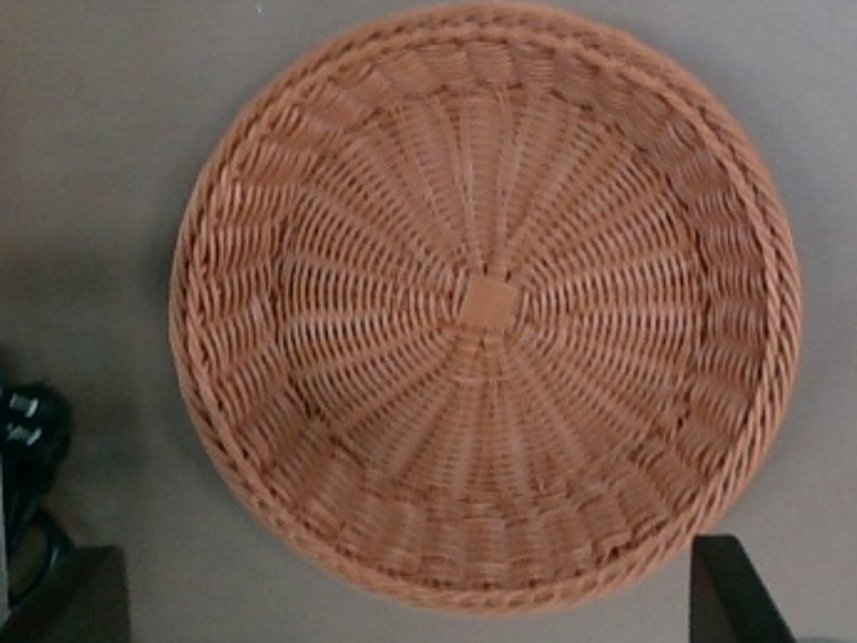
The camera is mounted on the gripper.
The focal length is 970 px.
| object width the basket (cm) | 29.0 |
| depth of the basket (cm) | 48.6 |
